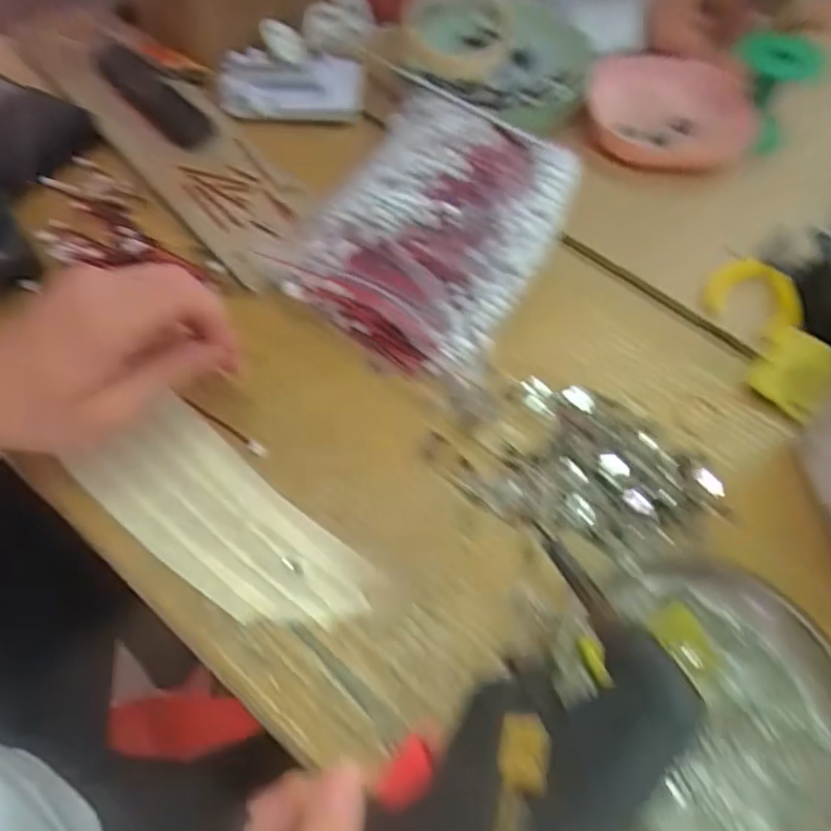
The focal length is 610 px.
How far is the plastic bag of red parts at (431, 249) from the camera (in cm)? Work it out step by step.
Endpoints: (503, 125), (364, 345)
True size ≈ 18.2 cm
Size in the image = √((503 − 364)² + (345 − 125)²) = 260 px
Depth = focal length × true size ÷ size in the image = 610 × 18.2 ÷ 260 = 42.7 cm
